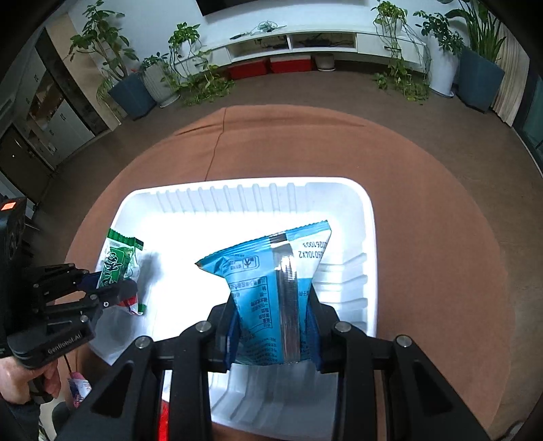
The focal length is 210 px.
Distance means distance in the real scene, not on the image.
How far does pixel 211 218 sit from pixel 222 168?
6.2 centimetres

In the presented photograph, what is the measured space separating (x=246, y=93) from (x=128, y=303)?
60.86 inches

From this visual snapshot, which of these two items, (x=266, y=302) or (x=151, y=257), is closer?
(x=266, y=302)

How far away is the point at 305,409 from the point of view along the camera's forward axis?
0.104 metres

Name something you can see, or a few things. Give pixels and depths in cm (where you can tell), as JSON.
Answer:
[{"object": "pink packet", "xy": [78, 390]}, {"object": "green packet", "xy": [117, 265], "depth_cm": 15.5}, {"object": "blue snack bag", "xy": [272, 278], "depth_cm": 9.4}, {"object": "tray", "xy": [368, 237], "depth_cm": 12.1}]

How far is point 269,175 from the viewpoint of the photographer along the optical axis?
19.6cm

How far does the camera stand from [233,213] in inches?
7.33

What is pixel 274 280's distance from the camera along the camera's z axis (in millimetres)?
94

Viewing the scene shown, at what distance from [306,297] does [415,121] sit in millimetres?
1239

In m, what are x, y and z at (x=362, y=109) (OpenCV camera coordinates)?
(0.499, -0.693, 0.915)

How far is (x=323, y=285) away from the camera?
0.469 ft

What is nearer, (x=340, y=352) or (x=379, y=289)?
(x=340, y=352)

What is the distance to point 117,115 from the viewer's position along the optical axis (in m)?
1.663

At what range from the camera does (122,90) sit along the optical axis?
1190mm

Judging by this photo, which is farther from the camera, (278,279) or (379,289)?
(379,289)

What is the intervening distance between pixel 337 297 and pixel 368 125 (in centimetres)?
20.0

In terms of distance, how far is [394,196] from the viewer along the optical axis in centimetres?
15.7

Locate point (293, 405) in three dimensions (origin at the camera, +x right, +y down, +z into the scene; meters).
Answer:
(0.015, 0.118, 0.107)
